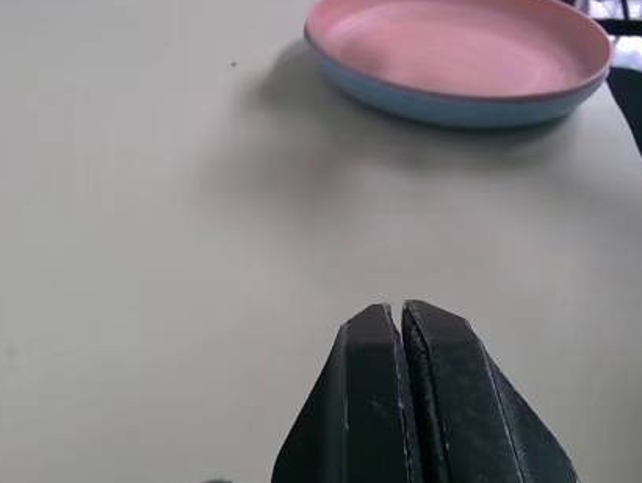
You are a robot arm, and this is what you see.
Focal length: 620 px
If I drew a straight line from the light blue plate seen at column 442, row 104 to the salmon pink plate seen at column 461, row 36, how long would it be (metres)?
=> About 0.134m
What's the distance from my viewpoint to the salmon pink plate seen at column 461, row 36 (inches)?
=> About 17.1in
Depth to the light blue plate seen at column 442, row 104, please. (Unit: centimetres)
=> About 32.6cm
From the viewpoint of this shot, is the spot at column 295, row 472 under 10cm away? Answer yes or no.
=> Yes
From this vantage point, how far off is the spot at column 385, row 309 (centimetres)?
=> About 8.9cm
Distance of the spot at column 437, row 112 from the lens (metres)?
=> About 0.332m
